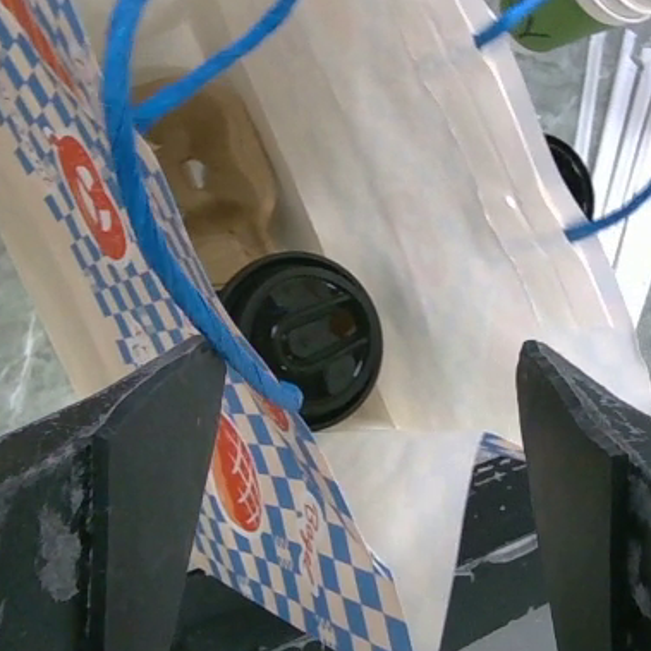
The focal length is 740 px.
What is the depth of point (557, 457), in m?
0.111
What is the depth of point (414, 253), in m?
0.350
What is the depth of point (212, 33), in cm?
41.5
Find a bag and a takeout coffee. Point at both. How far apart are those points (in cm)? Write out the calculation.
Bag: pixel (392, 176), depth ≈ 33.9 cm
Takeout coffee: pixel (304, 335), depth ≈ 35.4 cm
Difference across the image ≈ 8.5 cm
Depth difference = 35.4 − 33.9 = 1.5 cm
Total distance = √(difference across the image² + depth difference²) = √(8.5² + 1.5²) = 8.6 cm
